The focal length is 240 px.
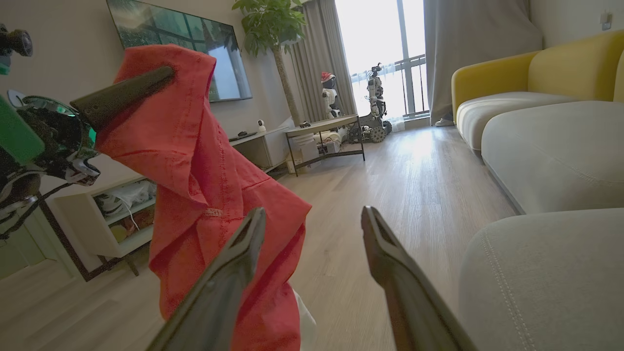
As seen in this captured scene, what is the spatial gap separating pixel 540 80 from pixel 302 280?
92.84 inches

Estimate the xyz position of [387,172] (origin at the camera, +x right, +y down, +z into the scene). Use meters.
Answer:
(0.599, -0.013, 1.897)

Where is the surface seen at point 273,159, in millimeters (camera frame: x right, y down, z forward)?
(-365, -141, 2364)

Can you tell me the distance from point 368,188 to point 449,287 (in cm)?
98.8

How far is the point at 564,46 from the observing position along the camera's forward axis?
1550 mm

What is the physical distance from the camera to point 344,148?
10.433 ft

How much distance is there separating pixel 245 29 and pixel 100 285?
8.630 ft

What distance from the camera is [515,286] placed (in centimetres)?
31.1

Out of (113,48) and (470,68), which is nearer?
(113,48)

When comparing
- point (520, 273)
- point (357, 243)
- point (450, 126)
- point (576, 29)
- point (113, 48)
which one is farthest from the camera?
point (450, 126)

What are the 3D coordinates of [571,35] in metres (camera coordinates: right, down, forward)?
(2.169, -1.154, 1.893)

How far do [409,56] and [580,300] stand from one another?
3798mm

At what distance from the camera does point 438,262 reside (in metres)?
0.84

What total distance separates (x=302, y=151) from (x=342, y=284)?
5.715 ft

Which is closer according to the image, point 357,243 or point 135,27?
point 357,243

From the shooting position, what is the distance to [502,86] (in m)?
2.20

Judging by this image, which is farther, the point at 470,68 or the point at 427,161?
the point at 470,68

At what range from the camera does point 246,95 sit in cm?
253.9

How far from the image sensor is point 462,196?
124.2 cm

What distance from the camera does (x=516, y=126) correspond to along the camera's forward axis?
103.3cm

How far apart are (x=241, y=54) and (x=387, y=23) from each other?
215.5 centimetres

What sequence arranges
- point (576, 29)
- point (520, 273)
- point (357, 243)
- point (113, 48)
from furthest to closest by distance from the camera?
point (576, 29)
point (113, 48)
point (357, 243)
point (520, 273)

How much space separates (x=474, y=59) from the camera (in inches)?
107.18
